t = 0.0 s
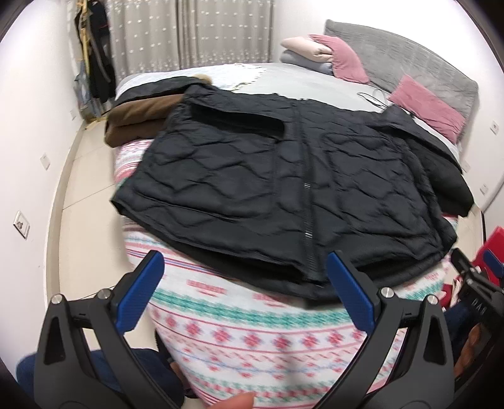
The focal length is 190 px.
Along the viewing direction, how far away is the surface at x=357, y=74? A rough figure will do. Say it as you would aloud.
Four feet.
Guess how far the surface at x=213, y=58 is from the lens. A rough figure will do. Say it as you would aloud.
Six feet.
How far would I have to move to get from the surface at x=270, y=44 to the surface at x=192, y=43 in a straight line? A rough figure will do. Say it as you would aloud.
Four feet.
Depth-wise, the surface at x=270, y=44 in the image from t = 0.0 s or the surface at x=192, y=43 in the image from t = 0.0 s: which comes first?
The surface at x=192, y=43 in the image from t = 0.0 s.
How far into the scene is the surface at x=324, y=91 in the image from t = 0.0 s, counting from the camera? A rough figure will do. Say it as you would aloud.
Three feet.
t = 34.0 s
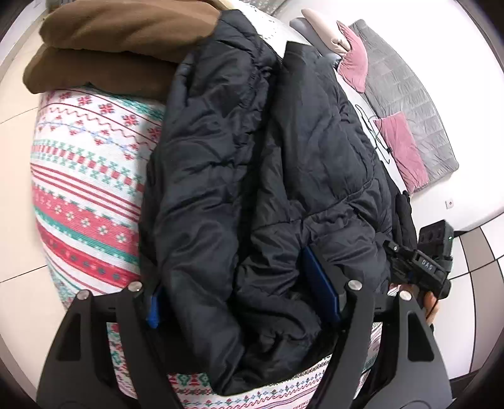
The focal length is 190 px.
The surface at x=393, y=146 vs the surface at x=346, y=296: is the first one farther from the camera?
Yes.
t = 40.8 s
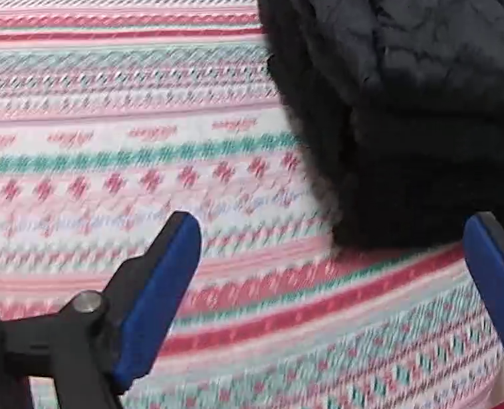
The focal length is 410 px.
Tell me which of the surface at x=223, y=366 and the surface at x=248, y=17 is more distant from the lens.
The surface at x=248, y=17.
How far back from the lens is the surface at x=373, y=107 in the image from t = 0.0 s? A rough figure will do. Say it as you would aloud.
Three feet.
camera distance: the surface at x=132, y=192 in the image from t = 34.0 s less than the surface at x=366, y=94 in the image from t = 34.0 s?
Yes.
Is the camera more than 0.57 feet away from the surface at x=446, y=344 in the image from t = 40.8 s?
Yes.
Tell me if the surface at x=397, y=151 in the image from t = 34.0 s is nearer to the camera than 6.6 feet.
Yes.
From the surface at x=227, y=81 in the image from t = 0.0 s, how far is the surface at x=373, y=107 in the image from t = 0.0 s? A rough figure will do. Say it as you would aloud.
Three feet.
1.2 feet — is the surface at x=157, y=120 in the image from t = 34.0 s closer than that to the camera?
Yes.
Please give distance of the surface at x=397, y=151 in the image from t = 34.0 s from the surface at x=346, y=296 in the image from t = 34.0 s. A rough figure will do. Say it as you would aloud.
Five feet.
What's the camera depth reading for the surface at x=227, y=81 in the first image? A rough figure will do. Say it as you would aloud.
Three feet.
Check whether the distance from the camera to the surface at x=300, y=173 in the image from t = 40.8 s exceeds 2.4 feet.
No.
